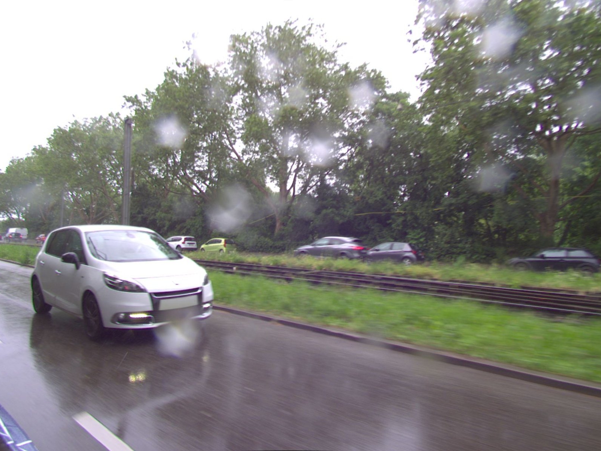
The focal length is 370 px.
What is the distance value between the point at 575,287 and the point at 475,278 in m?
2.67

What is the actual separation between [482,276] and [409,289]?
331cm

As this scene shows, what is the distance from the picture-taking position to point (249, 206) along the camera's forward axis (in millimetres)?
41316

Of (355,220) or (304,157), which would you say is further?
(355,220)

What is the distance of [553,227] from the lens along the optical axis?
23.8m

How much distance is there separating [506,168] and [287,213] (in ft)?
55.8

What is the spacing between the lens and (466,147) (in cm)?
2914

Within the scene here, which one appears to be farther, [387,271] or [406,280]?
[387,271]

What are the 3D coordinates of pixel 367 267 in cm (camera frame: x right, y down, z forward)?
(273, 166, 1536)

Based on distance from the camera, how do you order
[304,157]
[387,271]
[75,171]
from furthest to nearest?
[75,171]
[304,157]
[387,271]

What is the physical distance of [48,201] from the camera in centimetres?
6766

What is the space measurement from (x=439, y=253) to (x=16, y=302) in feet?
79.7

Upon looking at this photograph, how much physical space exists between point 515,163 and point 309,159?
1583cm

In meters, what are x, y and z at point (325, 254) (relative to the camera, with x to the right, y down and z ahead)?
(1.13, 1.25, 16.69)

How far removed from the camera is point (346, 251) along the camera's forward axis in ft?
64.6

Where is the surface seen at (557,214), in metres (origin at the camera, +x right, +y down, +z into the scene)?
(16.06, -0.69, 23.89)

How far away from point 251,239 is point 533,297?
102ft

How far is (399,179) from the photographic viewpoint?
92.1ft

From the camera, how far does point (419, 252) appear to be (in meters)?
21.9

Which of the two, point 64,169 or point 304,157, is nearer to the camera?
point 304,157

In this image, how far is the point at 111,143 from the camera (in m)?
45.5

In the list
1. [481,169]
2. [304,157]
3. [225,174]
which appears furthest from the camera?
[225,174]

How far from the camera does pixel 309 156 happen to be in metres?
28.4
